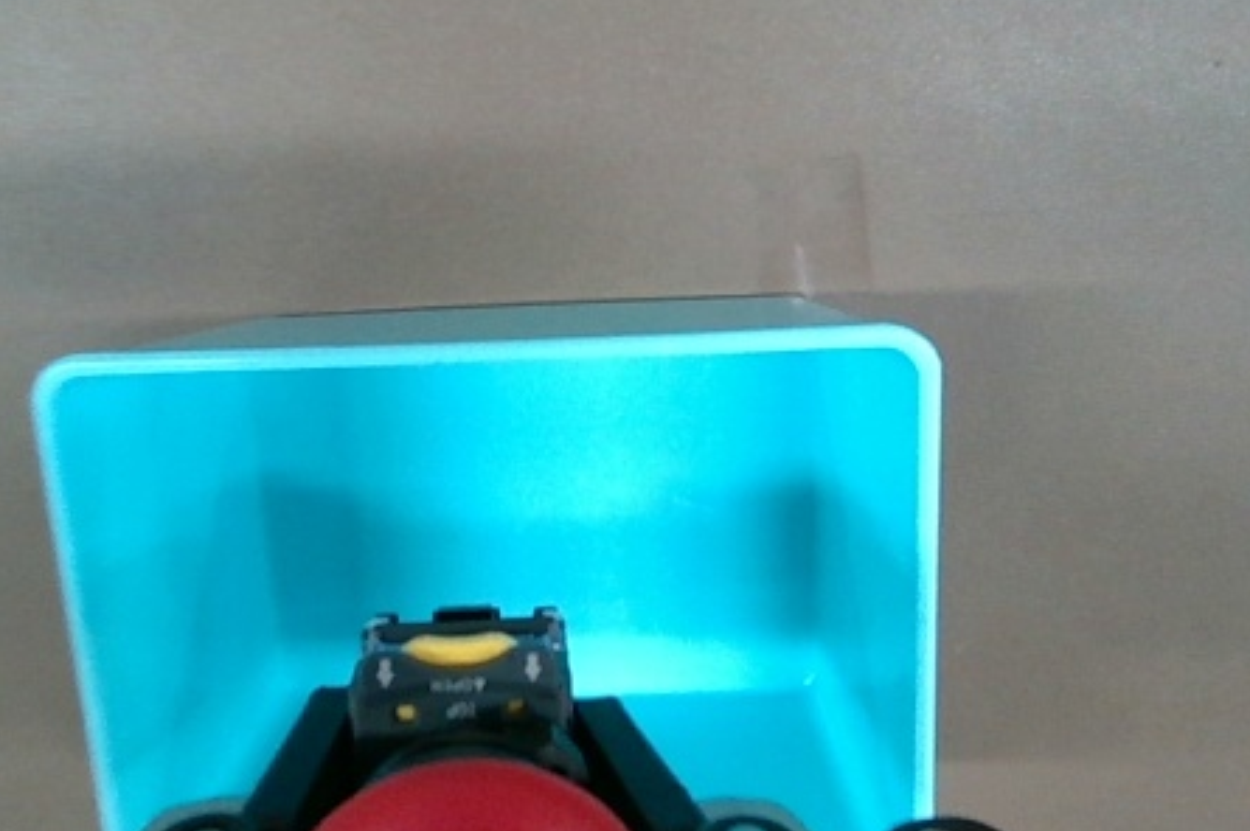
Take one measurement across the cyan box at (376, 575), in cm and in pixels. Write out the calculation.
Actual span ≈ 14.2 cm
Endpoints: (59, 573), (932, 580)
Span in the image = sqrt((932 - 59)^2 + (580 - 573)^2) = 873 px
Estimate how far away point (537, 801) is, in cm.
10.7
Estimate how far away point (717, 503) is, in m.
0.242
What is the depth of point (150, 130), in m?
0.237
